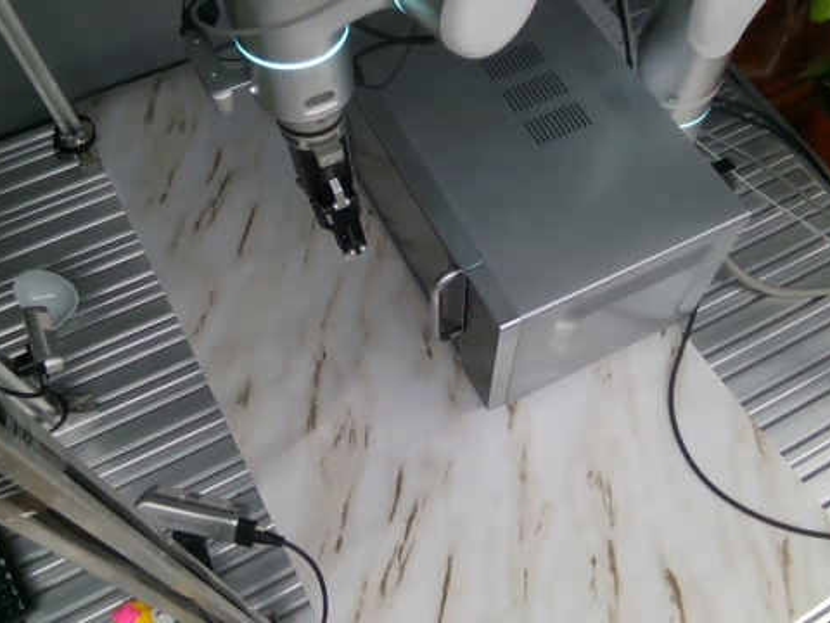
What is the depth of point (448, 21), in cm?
62.0
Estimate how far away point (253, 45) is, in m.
0.663
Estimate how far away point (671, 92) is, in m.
1.023
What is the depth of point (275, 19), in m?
0.632
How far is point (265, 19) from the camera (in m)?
0.632
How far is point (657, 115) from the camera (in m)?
1.063
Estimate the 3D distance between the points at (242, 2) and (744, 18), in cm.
59.5
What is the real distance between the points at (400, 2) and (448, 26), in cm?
6.1
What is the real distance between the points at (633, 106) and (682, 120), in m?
0.067
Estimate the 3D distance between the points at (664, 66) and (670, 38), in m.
0.040
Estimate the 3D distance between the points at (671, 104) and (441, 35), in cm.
49.9
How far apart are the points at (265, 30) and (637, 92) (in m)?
0.576
